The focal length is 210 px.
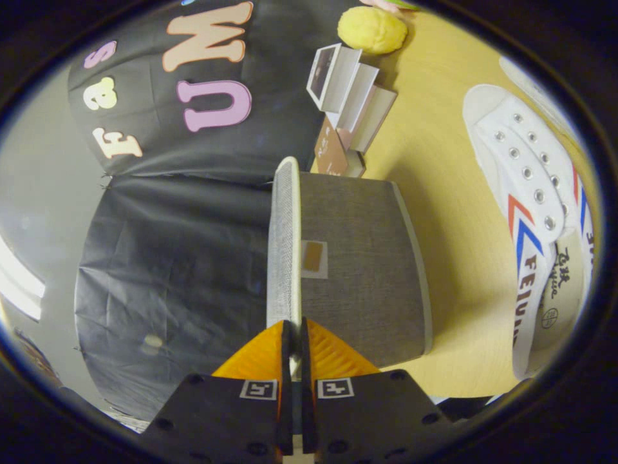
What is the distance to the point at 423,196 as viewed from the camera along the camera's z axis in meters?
0.266

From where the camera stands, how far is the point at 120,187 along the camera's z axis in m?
0.989

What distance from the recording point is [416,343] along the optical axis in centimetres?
18.6

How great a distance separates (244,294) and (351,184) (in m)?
0.790

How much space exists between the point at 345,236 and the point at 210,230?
0.919m

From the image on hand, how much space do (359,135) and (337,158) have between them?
0.326ft

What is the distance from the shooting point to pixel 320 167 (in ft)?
1.955

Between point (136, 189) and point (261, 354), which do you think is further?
point (136, 189)

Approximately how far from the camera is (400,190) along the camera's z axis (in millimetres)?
315

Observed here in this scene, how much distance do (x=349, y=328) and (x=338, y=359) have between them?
9.6 cm

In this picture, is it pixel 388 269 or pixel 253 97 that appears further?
pixel 253 97

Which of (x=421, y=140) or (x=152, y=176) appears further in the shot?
(x=152, y=176)

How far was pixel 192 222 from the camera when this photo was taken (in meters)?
0.978

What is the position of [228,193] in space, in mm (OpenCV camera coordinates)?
(-418, -237, 1029)

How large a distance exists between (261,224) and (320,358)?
3.202 ft

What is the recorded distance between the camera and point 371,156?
39.3 centimetres

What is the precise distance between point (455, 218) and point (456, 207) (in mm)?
16

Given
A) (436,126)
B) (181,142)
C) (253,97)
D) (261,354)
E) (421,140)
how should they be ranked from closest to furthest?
(261,354), (436,126), (421,140), (253,97), (181,142)

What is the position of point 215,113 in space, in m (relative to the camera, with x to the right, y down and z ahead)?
(-0.390, -0.591, 0.708)

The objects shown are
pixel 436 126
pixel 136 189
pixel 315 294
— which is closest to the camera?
pixel 315 294

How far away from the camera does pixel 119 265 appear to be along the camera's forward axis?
31.64 inches

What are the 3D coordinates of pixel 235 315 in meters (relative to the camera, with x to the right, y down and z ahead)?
(-0.320, 0.418, 0.818)

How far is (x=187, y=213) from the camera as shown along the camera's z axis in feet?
3.262
